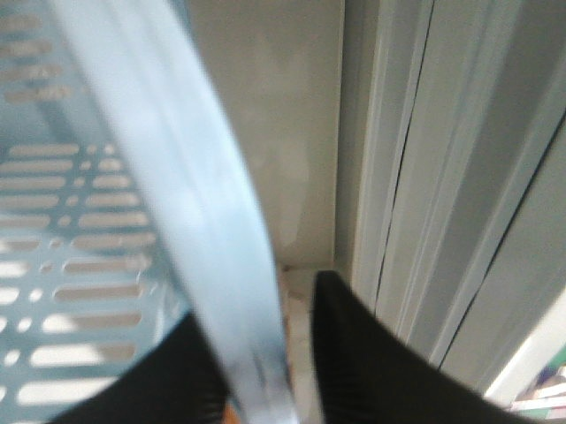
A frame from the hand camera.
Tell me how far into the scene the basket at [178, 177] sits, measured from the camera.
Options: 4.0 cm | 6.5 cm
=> 6.5 cm
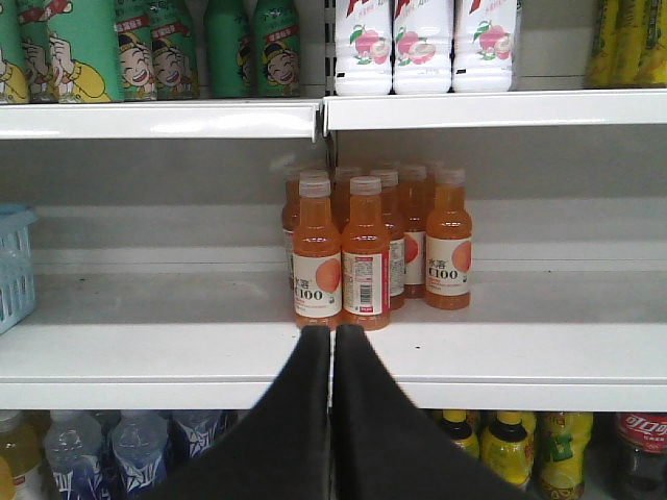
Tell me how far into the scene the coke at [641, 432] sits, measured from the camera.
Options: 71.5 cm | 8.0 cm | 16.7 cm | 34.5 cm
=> 71.5 cm
